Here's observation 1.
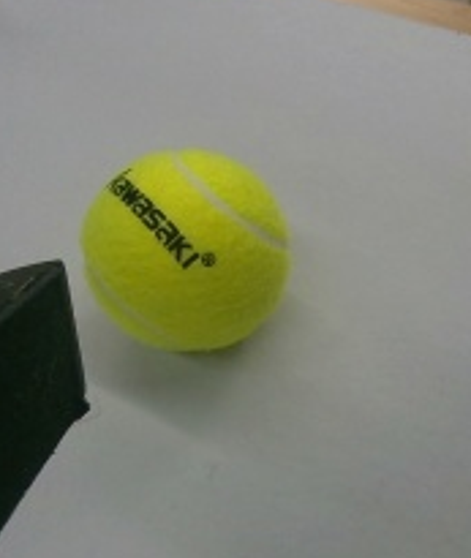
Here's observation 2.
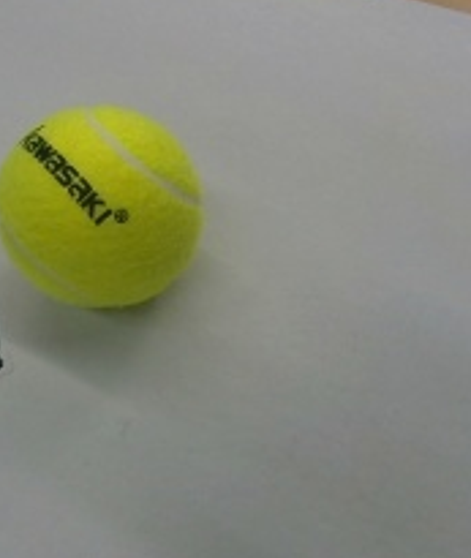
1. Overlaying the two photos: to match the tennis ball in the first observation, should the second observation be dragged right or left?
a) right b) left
a
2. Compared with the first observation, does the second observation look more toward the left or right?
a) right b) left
a
